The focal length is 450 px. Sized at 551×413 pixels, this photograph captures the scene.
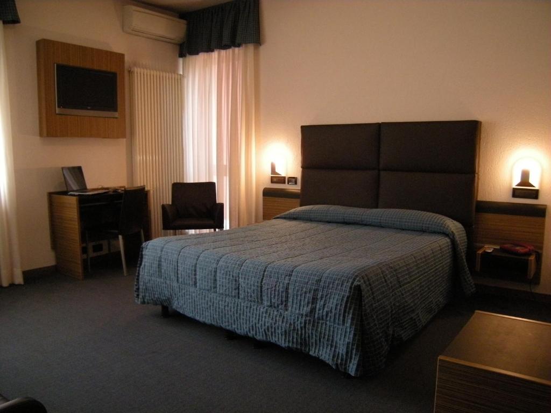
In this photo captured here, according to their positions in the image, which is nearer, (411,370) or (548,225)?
(411,370)

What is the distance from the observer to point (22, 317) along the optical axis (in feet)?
10.6

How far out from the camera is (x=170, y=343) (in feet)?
9.09

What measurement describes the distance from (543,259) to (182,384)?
2.89m

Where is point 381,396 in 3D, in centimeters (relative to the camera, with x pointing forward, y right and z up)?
(218, 51, -92)

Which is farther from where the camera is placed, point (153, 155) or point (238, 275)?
point (153, 155)

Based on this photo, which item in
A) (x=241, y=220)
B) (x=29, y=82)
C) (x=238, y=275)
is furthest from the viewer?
(x=241, y=220)

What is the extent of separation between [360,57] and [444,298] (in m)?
2.35

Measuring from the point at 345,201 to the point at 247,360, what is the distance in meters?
2.16

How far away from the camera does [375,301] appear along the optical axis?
228cm

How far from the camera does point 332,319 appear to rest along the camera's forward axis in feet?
7.42

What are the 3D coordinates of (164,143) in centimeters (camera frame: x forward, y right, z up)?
(539, -132, 76)

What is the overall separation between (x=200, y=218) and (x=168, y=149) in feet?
3.44

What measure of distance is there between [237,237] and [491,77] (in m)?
2.40

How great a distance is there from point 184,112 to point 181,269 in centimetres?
322

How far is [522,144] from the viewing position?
11.6 ft

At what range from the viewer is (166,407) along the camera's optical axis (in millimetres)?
2086

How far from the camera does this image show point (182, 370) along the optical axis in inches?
95.8

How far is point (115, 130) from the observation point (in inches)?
187

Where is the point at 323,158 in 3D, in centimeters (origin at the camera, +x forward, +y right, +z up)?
(444, 47, 47)

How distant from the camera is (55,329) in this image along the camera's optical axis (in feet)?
9.88

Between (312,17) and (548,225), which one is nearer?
(548,225)

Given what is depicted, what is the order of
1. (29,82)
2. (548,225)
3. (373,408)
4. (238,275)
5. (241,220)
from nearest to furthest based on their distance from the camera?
1. (373,408)
2. (238,275)
3. (548,225)
4. (29,82)
5. (241,220)
